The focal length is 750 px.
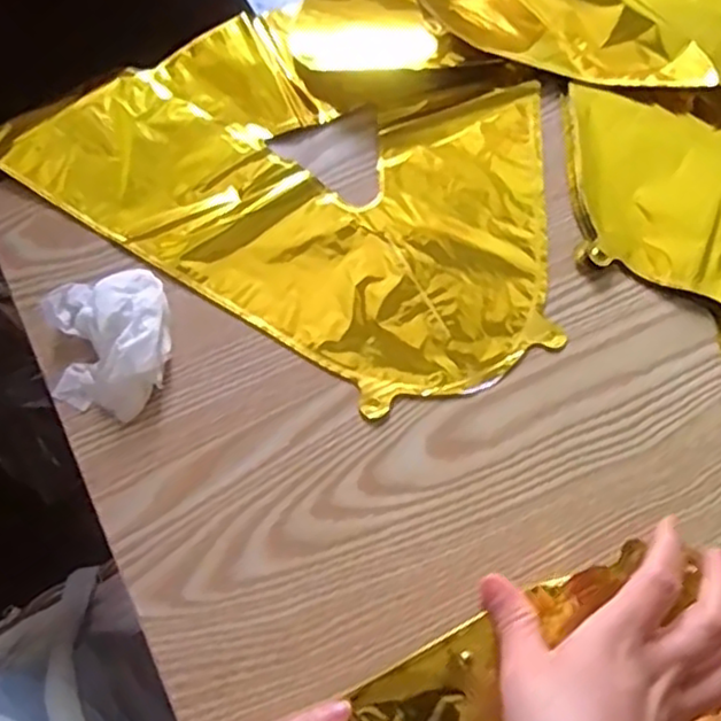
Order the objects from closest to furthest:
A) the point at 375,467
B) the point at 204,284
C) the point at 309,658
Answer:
1. the point at 309,658
2. the point at 375,467
3. the point at 204,284

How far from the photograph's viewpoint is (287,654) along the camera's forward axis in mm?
351

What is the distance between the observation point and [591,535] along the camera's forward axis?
377 millimetres

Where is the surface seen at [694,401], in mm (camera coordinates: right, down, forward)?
(182, 22, 408)

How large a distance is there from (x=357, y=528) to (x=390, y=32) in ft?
1.046

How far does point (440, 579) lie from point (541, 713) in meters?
0.080

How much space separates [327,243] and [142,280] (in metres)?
0.106

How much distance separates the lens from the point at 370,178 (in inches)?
17.91

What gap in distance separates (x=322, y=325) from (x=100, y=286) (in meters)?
0.120

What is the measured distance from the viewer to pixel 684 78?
18.90 inches

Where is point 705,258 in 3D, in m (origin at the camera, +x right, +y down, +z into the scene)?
(0.201, -0.059, 0.436)

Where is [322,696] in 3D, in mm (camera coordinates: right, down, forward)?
(-18, 154, 343)

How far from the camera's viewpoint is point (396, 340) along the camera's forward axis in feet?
1.362

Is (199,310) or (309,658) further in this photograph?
(199,310)

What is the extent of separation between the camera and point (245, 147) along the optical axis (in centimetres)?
45.8

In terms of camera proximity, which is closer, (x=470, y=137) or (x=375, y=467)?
(x=375, y=467)

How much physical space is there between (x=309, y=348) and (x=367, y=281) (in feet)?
0.174

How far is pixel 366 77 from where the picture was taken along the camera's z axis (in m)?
0.476

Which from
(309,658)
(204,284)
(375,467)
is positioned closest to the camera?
(309,658)

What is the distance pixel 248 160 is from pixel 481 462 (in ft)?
0.745

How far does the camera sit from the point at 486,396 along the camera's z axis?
40.4 centimetres

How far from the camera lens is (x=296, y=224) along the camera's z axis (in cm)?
43.6

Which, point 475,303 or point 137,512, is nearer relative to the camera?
point 137,512
